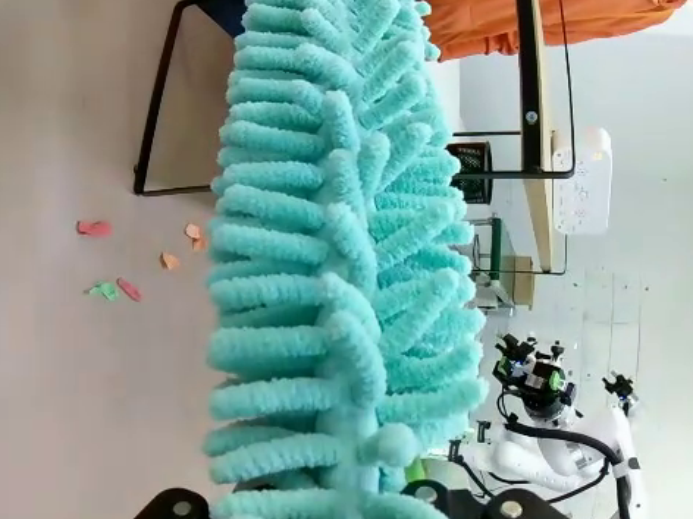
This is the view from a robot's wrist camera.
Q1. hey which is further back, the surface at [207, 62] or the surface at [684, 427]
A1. the surface at [684, 427]

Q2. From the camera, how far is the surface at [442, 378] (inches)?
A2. 4.3 inches

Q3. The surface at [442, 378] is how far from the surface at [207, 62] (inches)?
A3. 20.9 inches

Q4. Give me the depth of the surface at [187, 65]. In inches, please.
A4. 20.2 inches

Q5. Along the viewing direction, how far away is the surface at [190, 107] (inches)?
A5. 20.5 inches

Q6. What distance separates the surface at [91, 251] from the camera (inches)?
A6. 15.7 inches

